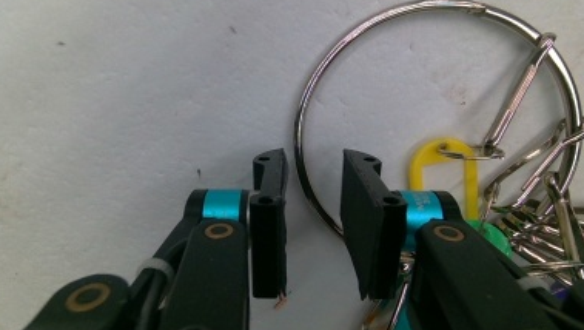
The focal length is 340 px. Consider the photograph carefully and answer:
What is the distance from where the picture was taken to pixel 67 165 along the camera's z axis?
112 millimetres

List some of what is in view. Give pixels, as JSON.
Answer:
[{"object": "key ring", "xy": [433, 108]}]

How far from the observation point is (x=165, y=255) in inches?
2.58

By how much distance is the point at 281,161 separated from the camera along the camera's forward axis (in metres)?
0.09

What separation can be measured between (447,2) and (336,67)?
38 mm

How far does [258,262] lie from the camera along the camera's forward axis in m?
0.07

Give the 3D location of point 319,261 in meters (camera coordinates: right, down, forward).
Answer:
(0.010, 0.035, 0.121)

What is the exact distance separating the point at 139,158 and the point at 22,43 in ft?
0.17

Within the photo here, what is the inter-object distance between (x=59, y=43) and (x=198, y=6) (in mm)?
46

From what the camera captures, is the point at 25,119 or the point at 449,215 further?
the point at 25,119

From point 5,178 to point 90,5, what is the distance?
67 mm

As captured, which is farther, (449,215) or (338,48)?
(338,48)

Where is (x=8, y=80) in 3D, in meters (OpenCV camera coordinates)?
(-0.092, -0.027, 0.105)

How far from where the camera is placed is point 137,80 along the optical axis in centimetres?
10.6

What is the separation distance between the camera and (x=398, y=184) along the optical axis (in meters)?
0.11

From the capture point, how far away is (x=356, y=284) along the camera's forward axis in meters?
0.12

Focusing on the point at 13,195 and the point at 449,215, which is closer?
the point at 449,215

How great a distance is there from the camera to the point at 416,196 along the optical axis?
0.262 ft
